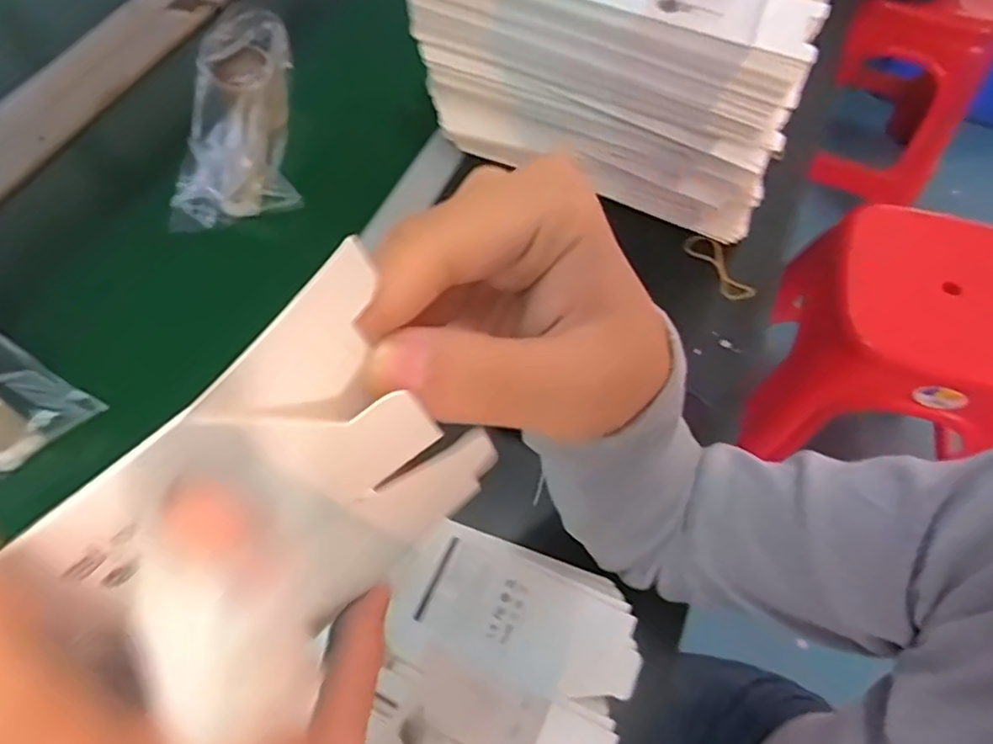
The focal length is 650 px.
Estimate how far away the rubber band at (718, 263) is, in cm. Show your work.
Edge pixels: (692, 235), (748, 299)
Physical size ≈ 7.1 cm
Apparent size = √((748 - 692)² + (299 - 235)²) = 85 px
Distance = focal length × physical size / apparent size = 650 × 7.1 / 85 = 54.3 cm
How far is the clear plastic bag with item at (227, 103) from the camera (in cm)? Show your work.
Edge pixels: (230, 5), (244, 218)
Physical size ≈ 19.0 cm
Apparent size = √((244 - 230)² + (218 - 5)²) = 213 px
Distance = focal length × physical size / apparent size = 650 × 19.0 / 213 = 58.0 cm
